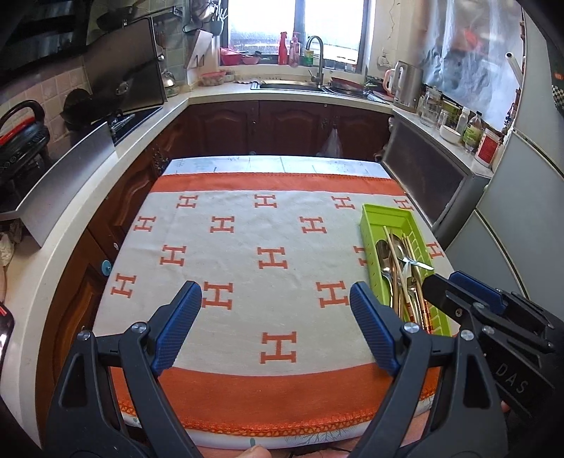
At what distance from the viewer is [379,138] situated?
1.080 meters

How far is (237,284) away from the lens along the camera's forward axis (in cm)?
31.9

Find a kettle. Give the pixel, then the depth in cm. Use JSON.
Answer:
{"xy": [405, 85], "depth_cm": 89.6}

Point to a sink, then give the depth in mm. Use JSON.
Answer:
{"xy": [293, 85], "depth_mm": 1161}

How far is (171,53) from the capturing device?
0.792 meters

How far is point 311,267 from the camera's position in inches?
13.68

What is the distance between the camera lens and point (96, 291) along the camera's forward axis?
0.332 meters

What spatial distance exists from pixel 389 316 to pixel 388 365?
2.5 cm

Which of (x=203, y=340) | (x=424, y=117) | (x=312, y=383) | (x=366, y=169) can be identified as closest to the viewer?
(x=312, y=383)

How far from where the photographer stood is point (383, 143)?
1.103 m

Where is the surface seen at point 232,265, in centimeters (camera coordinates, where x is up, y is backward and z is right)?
(-7.3, -34.3, -7.2)

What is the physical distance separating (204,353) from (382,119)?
1.265 meters

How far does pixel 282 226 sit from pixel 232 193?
0.475 feet

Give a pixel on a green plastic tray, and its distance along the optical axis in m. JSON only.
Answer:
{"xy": [388, 220], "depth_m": 0.415}

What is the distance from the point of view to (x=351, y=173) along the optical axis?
58.1 cm

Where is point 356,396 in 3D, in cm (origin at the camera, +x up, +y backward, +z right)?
(-22.6, -19.6, 10.3)

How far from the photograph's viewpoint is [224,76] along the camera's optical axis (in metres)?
1.082

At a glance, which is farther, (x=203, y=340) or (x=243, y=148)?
(x=243, y=148)

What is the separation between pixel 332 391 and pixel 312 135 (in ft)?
3.588

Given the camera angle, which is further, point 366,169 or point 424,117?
point 424,117
